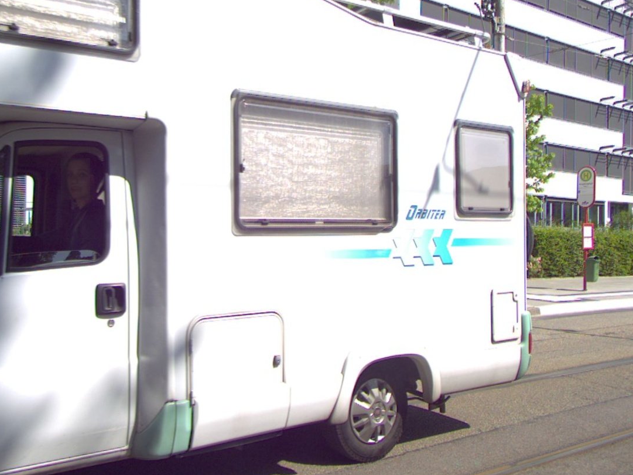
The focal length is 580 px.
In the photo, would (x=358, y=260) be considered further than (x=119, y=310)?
Yes

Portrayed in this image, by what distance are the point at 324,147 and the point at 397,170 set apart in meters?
0.62

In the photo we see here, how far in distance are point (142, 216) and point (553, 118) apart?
343 cm

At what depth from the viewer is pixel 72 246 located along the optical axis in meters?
2.95

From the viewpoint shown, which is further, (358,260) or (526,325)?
(526,325)

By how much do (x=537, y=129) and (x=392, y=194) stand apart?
166 cm

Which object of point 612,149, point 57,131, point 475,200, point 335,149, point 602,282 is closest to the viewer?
point 57,131

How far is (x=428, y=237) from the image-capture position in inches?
162

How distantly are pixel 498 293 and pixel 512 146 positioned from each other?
1.11 meters

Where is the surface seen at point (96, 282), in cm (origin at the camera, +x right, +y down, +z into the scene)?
(-111, 22, 281)

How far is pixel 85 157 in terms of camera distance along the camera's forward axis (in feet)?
9.35

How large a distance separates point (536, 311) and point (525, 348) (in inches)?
12.2

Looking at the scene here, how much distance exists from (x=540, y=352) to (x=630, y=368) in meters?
3.22

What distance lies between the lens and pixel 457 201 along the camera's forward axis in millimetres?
4335

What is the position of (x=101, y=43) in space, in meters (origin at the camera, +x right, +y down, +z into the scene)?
(-0.99, -0.86, 2.55)

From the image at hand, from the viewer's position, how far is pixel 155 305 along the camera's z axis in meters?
2.98

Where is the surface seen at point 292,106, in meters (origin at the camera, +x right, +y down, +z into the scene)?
(-0.15, -0.74, 3.37)

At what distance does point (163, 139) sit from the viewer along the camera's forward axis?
10.2ft

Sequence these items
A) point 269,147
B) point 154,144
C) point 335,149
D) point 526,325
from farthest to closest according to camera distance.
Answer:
point 526,325
point 335,149
point 269,147
point 154,144

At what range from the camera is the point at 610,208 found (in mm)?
44138

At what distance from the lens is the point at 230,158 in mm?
3235

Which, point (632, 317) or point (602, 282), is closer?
point (632, 317)

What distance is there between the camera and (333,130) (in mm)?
3677
